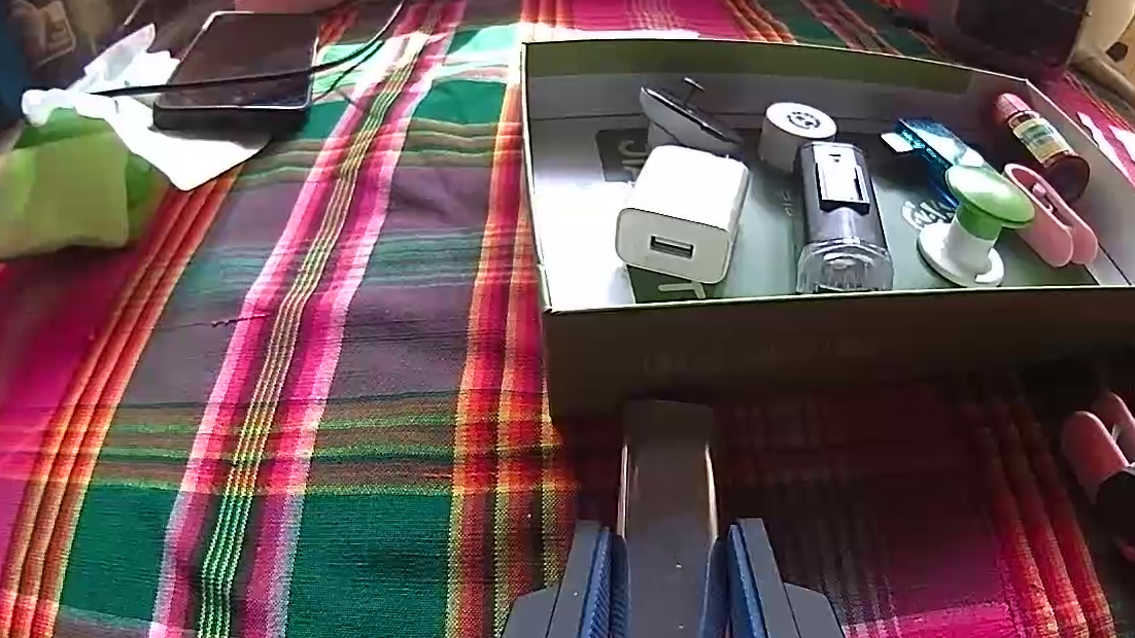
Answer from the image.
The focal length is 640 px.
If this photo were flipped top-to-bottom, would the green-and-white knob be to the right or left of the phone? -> right
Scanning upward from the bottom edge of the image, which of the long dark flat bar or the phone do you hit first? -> the long dark flat bar
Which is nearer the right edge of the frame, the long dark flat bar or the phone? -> the long dark flat bar
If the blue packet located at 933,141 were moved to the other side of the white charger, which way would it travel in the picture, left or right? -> left
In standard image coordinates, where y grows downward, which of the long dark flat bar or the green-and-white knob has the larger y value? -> the long dark flat bar
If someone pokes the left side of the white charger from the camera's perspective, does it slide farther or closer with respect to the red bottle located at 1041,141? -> closer
